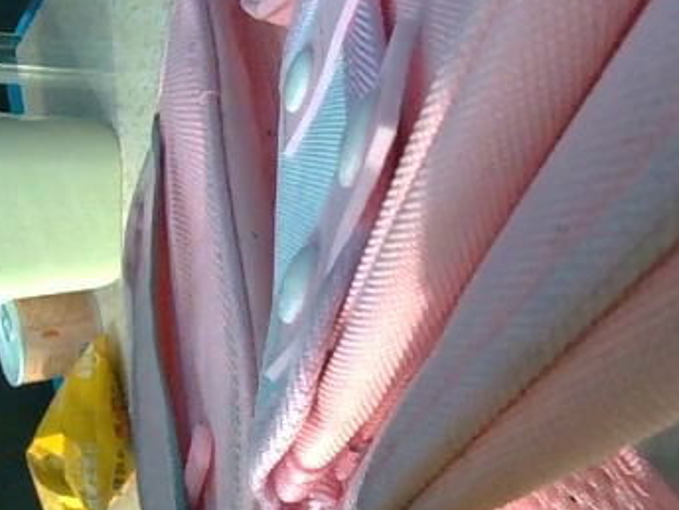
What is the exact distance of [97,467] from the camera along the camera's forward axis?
55.2 centimetres

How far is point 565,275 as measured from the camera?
74 mm

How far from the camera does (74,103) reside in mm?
631

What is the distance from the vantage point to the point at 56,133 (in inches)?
21.04

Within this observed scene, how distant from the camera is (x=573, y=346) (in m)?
0.075

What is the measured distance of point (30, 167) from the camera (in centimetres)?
51.5
